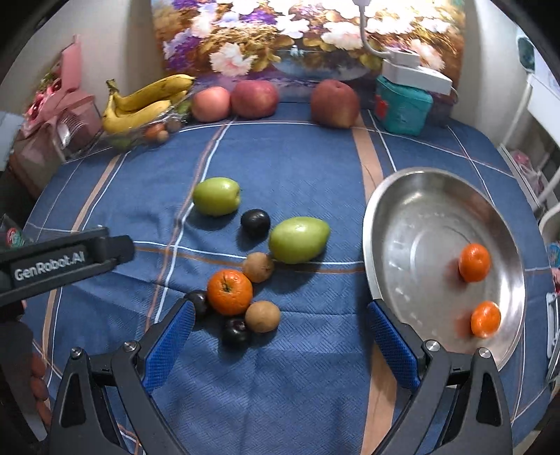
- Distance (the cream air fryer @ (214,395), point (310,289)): Not in the image
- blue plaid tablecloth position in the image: (298,151)
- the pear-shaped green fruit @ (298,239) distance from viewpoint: 16.3 cm
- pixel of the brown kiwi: (258,267)
